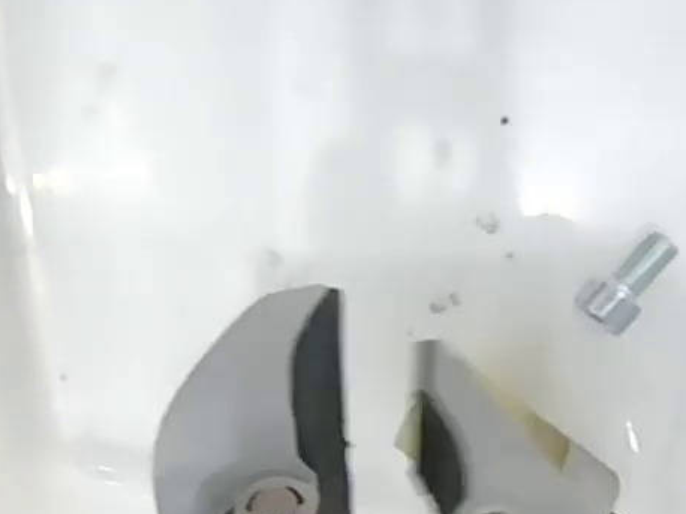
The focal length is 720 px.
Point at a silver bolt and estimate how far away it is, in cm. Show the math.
Position in the image: (623, 283)
Edges: (592, 321), (676, 247)
Size in pixels = √((676 - 592)² + (321 - 247)²) = 112 px
True size ≈ 2.3 cm
Distance = focal length · true size / size in pixels = 720 · 2.3 / 112 = 14.8 cm
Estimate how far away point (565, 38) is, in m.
0.138
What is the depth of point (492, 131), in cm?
14.7
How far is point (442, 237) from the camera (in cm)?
15.8
